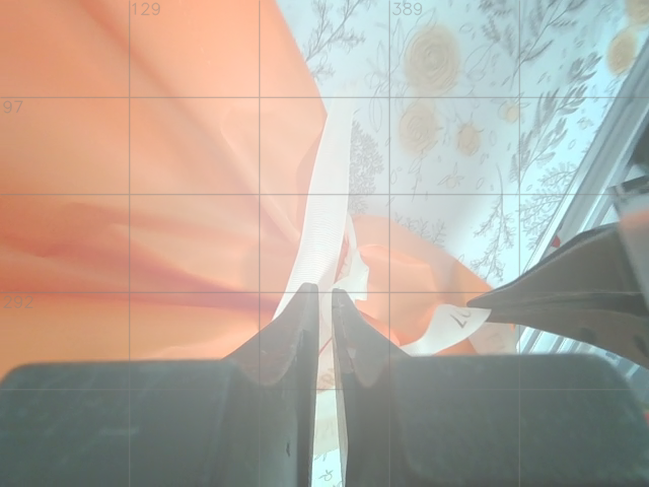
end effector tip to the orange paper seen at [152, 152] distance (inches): 3.5
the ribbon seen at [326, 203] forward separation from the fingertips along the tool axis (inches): 1.5
